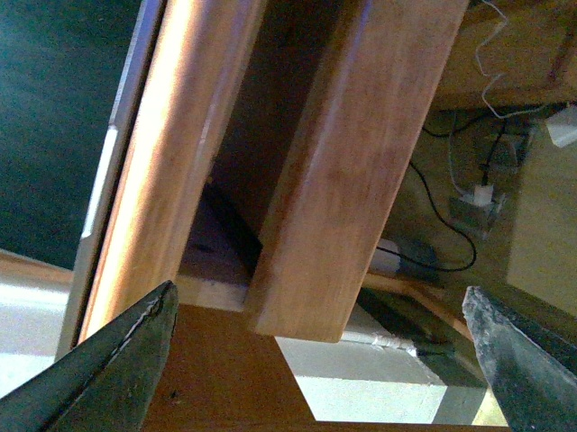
[INFO] Distance (the pull-out tray at (x=352, y=172), point (x=325, y=328)): 68 mm
[INFO] dist point (x=345, y=148) to point (x=95, y=260): 116 mm
[INFO] sensor-to-pull-out tray at (x=352, y=172) distance: 140 mm
